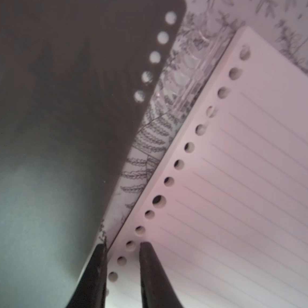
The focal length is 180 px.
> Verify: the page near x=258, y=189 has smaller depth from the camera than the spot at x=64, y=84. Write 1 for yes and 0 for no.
0
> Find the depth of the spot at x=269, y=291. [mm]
Around 123 millimeters
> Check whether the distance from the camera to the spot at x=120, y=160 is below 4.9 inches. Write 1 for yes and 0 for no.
1
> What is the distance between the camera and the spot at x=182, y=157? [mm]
Around 94 millimeters
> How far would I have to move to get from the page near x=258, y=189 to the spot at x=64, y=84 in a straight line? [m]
Around 0.11 meters
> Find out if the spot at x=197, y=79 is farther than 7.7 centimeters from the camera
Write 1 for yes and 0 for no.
1
